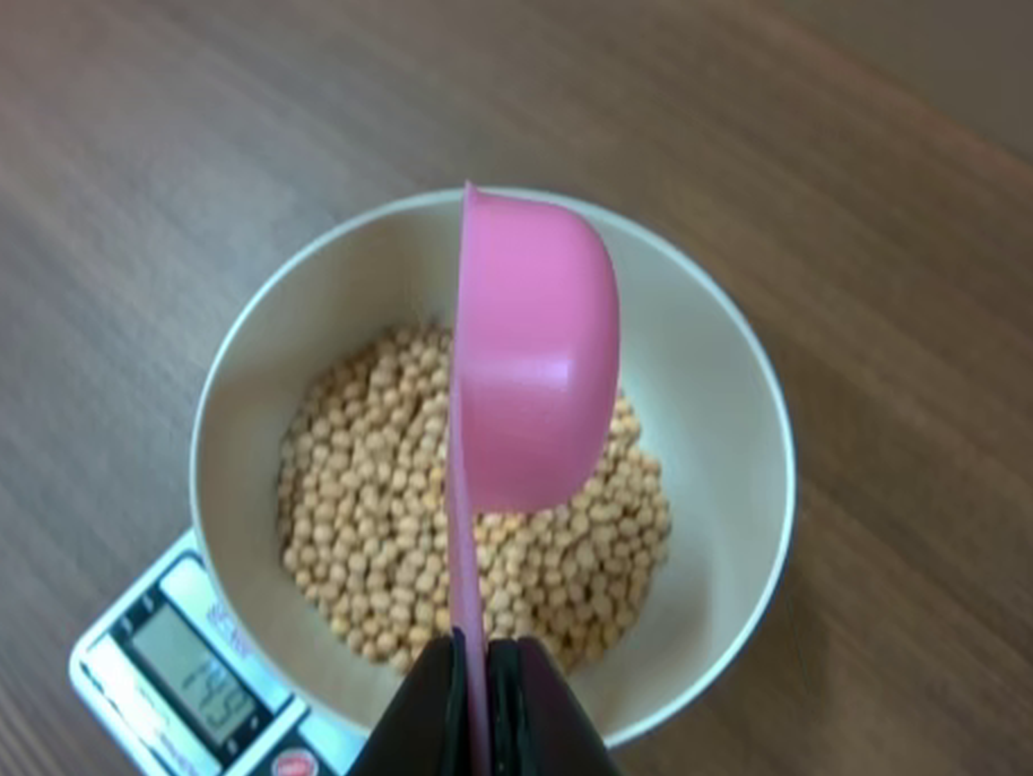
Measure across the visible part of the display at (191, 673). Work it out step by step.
Actual size ≈ 4.9 cm
Opposite edges: (147, 622), (236, 724)
Apparent size = sqrt((236 - 147)^2 + (724 - 622)^2) = 135 px
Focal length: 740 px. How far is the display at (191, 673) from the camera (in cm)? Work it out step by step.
Depth = focal length * actual size / apparent size = 740 * 4.9 / 135 = 26.9 cm
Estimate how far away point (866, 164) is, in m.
0.38
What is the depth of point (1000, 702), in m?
0.27
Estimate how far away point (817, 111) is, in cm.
38.9
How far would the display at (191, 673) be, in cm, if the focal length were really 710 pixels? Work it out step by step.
Depth = focal length * actual size / apparent size = 710 * 4.9 / 135 = 25.8 cm
